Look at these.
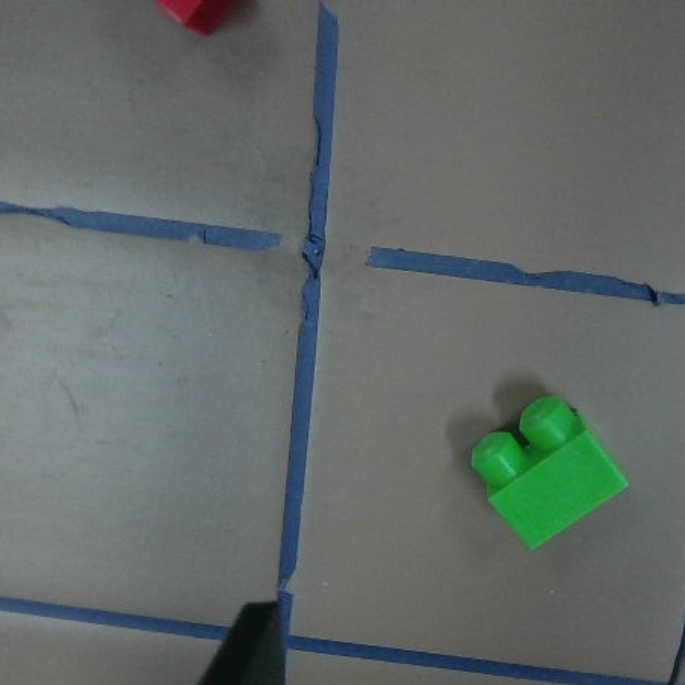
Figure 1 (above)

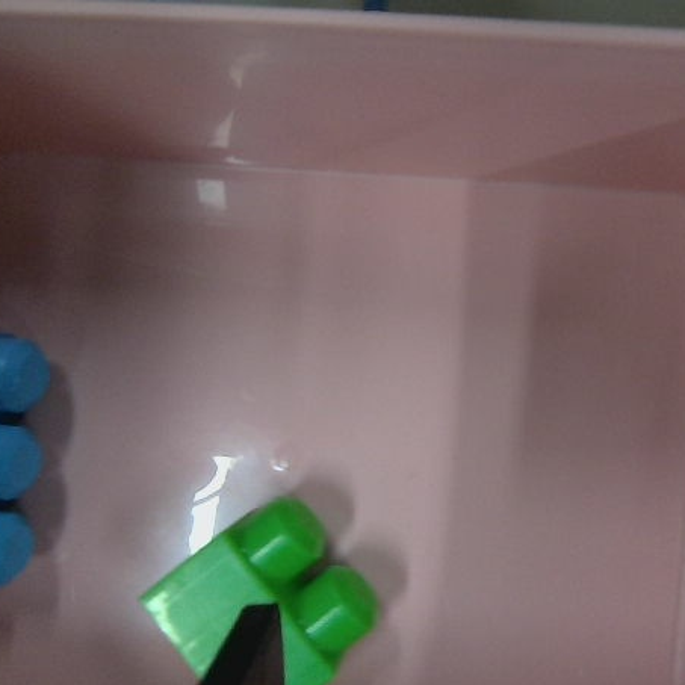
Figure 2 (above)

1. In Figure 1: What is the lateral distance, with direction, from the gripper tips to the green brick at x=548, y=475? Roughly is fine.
Maybe 0.04 m right.
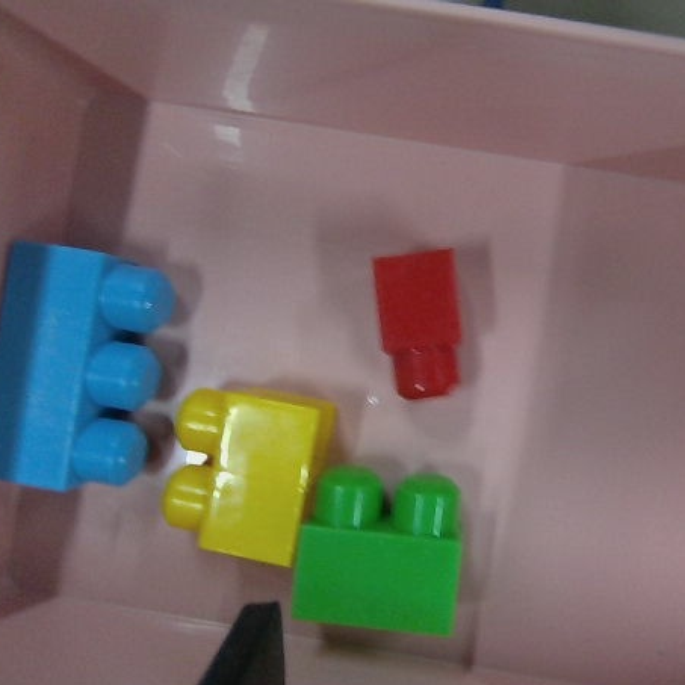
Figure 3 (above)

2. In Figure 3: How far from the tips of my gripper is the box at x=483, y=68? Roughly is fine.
It measures 0.16 m.
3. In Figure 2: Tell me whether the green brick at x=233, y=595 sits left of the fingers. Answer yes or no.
yes
